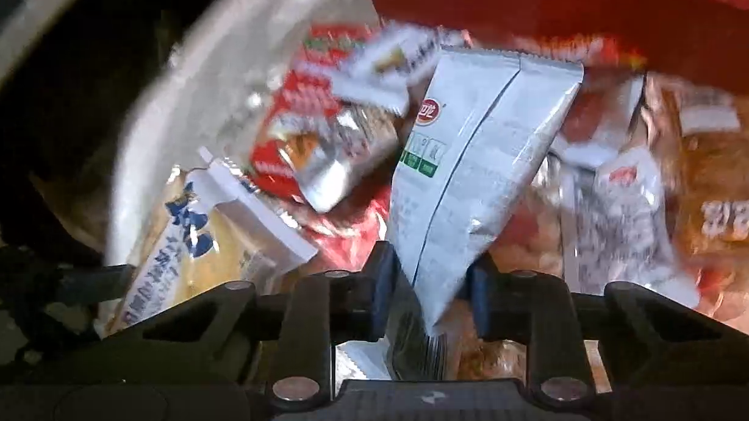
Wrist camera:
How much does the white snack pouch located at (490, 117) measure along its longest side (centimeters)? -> I make the white snack pouch located at (490, 117) about 7.4 cm.
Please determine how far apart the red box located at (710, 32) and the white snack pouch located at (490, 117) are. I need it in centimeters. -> Just about 17.6 cm.
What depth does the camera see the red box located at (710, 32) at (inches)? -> 8.6 in.
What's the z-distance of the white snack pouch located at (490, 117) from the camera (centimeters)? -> It's 12.9 cm away.
